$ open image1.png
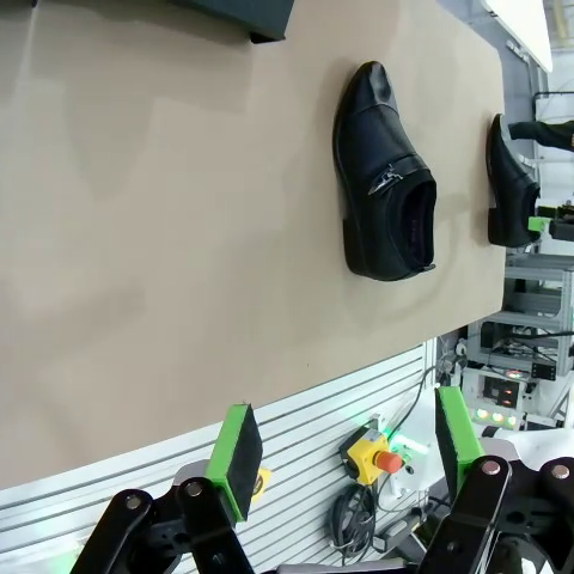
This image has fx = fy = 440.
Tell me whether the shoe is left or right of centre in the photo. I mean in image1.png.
Right.

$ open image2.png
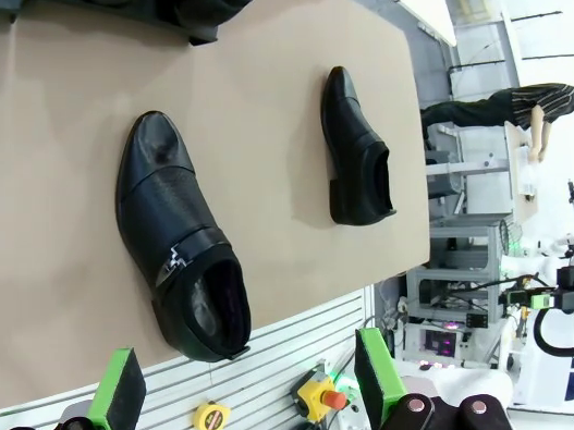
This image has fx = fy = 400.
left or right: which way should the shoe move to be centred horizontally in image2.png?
Right.

